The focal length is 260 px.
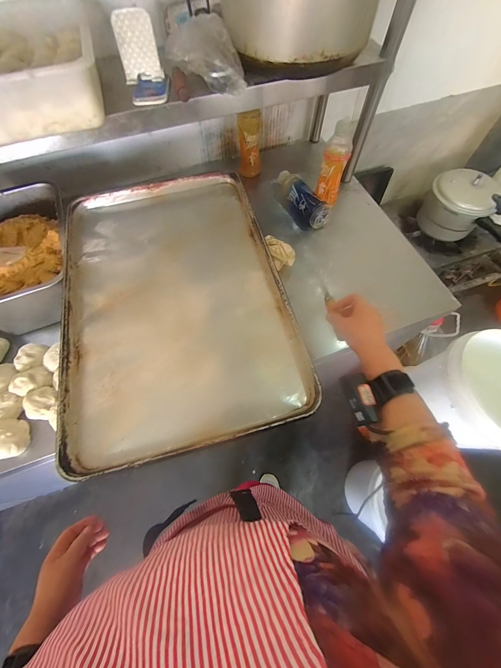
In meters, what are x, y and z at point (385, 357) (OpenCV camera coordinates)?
(0.196, 0.034, 0.372)

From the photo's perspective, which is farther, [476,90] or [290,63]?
[476,90]

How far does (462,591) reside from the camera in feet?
0.555

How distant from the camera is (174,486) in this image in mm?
1196

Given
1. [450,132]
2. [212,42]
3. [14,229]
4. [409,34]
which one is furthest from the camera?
[450,132]

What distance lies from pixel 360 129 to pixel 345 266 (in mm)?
376

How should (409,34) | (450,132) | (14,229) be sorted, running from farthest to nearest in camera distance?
(450,132) → (409,34) → (14,229)

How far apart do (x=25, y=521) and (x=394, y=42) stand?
2027mm

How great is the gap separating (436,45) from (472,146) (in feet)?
1.654

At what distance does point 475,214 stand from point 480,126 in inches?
18.43

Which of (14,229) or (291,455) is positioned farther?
(291,455)

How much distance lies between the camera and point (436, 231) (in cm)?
121.7

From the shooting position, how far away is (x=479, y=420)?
623mm

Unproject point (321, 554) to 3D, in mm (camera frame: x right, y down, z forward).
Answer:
(65, 204, 236)

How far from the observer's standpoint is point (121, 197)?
61.4cm

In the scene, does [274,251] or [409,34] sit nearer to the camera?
[274,251]

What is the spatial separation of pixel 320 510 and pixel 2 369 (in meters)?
1.250

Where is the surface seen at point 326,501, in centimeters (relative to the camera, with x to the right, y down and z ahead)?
(34.1, 75.1, 114.5)

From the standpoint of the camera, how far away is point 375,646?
0.503ft

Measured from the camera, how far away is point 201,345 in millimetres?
473

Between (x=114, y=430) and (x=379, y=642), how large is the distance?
1.265ft

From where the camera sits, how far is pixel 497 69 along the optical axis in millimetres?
1024

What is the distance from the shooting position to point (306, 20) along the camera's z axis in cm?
46.0
